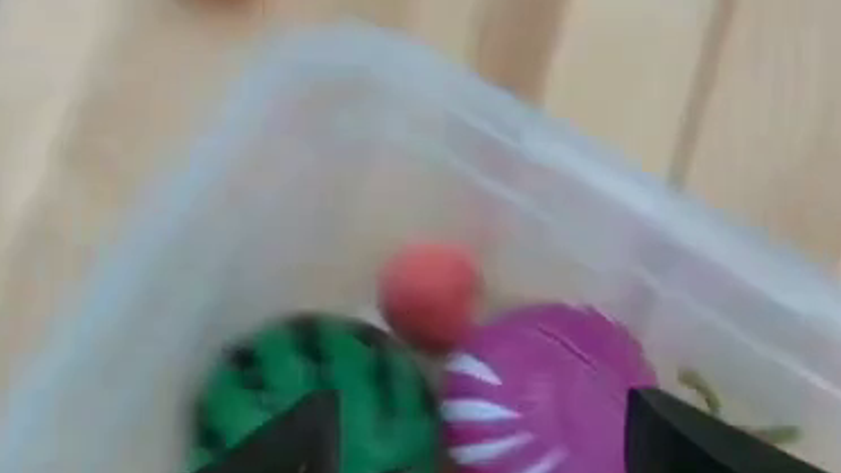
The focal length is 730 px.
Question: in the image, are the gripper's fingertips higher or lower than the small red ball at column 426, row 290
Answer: lower

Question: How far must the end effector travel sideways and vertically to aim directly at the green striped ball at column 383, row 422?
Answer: left: 1.6 cm, then down: 2.1 cm

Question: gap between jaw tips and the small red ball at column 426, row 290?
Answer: 7.4 cm

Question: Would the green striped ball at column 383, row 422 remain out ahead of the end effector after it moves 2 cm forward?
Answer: yes

